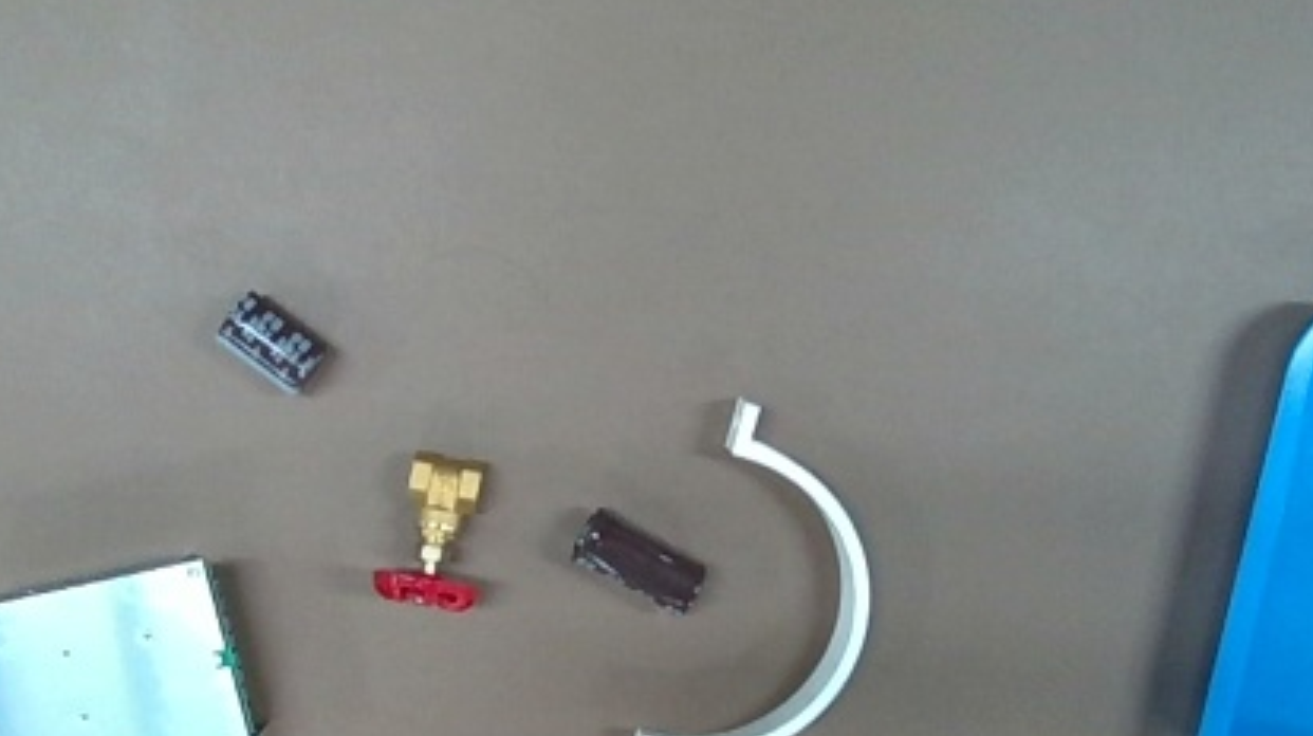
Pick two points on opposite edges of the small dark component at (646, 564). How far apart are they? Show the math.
True size: about 6.5 cm
Edge pixels: (580, 530), (699, 591)
Apparent size = sqrt((699 - 580)^2 + (591 - 530)^2) = 134 px
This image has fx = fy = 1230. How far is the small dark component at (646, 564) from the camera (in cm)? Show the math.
Depth = focal length * true size / apparent size = 1230 * 6.5 / 134 = 59.7 cm
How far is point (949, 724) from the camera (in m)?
0.634
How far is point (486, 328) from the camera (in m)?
0.605
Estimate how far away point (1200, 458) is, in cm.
60.8
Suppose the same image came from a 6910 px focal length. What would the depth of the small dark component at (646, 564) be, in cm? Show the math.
Depth = focal length * true size / apparent size = 6910 * 6.5 / 134 = 335.2 cm
